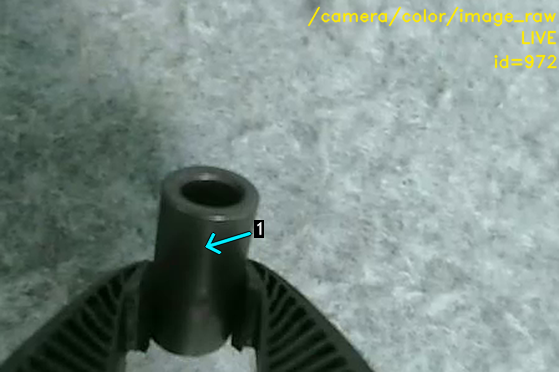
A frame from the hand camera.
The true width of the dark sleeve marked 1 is 1.9 cm.
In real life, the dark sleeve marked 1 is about 4.0 cm long.
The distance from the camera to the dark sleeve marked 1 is 10.7 cm.
